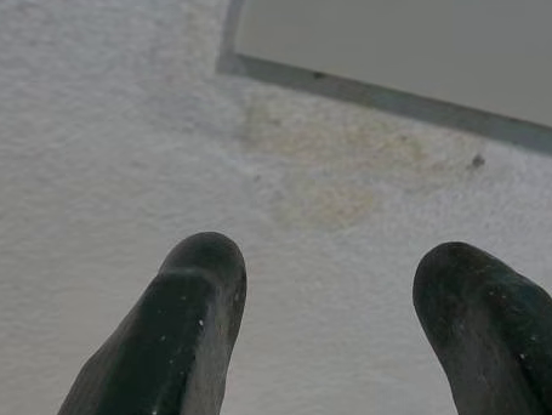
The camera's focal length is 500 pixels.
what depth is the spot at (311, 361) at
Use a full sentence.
Relative to the camera, the spot at (311, 361) sits at a depth of 21.7 cm.
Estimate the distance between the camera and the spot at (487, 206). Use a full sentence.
The spot at (487, 206) appears at a camera distance of 17.8 cm.
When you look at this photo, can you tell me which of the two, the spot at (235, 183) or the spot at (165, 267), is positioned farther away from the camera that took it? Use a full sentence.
Of the pair the spot at (235, 183) and the spot at (165, 267), the one farther out is the spot at (235, 183).
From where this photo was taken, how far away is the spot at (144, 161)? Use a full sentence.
Measured from the camera, the spot at (144, 161) is 14.7 cm away.
